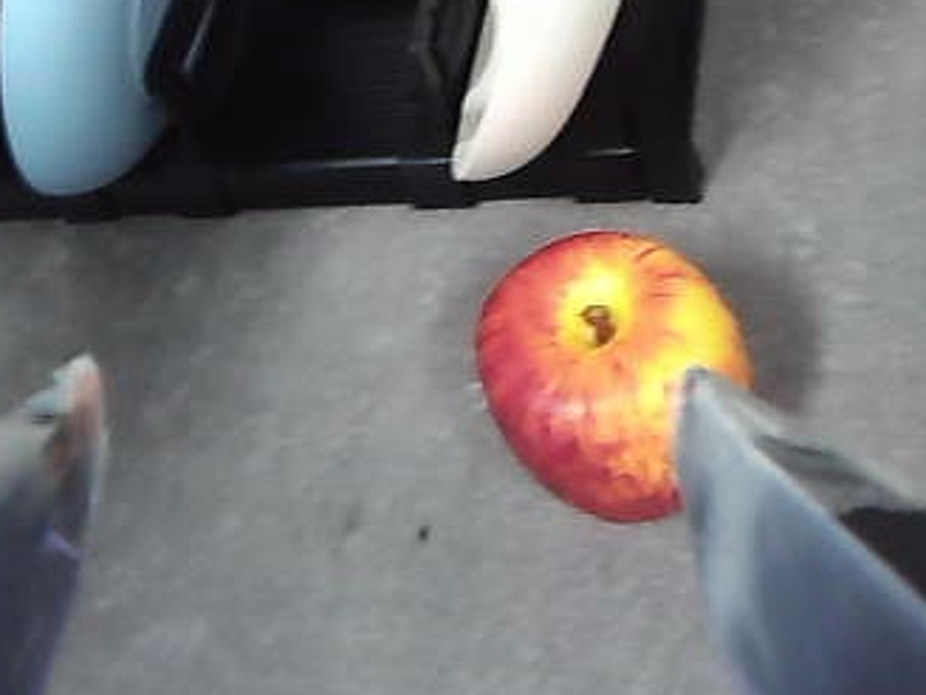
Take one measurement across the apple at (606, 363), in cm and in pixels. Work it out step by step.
True size ≈ 6.9 cm
Edge pixels: (539, 480), (671, 250)
Apparent size = sqrt((671 - 539)^2 + (480 - 250)^2) = 265 px
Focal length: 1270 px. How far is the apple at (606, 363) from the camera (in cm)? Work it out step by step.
Distance = focal length * true size / apparent size = 1270 * 6.9 / 265 = 33.1 cm
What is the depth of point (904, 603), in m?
0.088
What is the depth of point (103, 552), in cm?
41.6
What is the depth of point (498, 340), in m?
0.334
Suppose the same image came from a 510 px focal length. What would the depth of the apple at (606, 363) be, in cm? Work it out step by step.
Distance = focal length * true size / apparent size = 510 * 6.9 / 265 = 13.3 cm
